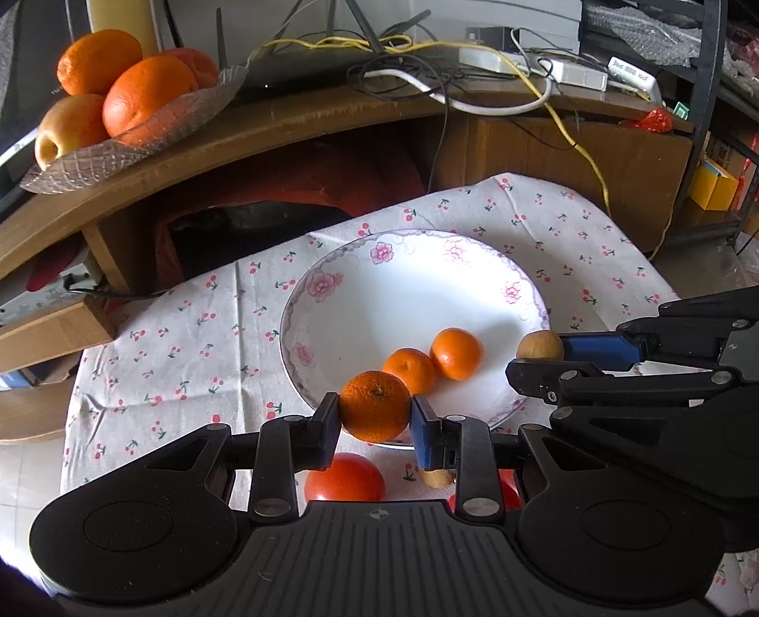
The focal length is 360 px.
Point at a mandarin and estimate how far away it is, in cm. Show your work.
Position in the image: (375, 401)
Opposite edges: (374, 370), (374, 442)
Size in pixels = 442 − 370 = 72 px
Real size ≈ 3.0 cm
Distance from the camera = focal length × real size / size in pixels = 360 × 3.0 / 72 = 15.0 cm
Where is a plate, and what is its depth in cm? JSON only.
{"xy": [385, 292], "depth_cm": 28.5}
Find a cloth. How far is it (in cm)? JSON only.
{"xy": [193, 356], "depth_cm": 26.7}
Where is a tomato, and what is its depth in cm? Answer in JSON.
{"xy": [351, 478], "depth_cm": 16.7}
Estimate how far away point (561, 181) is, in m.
0.38
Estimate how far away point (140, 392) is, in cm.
24.3
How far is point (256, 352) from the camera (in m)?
0.27
